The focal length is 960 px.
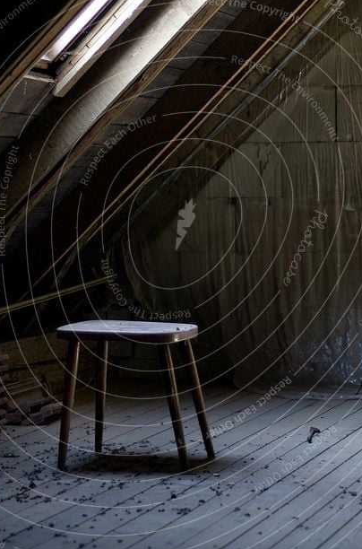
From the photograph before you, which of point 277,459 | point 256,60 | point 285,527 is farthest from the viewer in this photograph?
point 256,60

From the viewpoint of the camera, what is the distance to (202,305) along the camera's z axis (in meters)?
4.70

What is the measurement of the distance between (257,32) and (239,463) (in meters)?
1.63

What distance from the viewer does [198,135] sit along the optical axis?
4.49 m

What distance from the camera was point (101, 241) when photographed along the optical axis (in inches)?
184

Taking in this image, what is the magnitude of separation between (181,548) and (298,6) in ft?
6.98

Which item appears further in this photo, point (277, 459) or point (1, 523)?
point (277, 459)

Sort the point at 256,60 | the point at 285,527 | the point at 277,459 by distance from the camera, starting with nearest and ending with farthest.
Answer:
the point at 285,527 < the point at 277,459 < the point at 256,60

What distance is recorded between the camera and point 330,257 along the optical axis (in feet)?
14.7

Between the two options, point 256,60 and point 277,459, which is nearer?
point 277,459

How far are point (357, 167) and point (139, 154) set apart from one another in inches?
44.1

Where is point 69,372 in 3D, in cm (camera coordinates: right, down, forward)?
(-36, 32, 316)

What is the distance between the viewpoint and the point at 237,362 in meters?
4.64

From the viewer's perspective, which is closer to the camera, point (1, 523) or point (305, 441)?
point (1, 523)

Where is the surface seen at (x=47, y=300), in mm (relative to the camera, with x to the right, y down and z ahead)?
(-602, 118, 4339)

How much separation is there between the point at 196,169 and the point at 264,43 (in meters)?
1.02

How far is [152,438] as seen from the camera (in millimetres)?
3659

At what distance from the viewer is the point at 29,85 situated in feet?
9.46

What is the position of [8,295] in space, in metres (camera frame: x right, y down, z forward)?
(-0.75, 0.09, 4.19)

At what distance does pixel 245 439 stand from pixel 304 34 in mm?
1877

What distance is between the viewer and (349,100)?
4.39 meters

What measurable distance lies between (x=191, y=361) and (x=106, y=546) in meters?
0.81

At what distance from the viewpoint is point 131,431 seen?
3764 millimetres
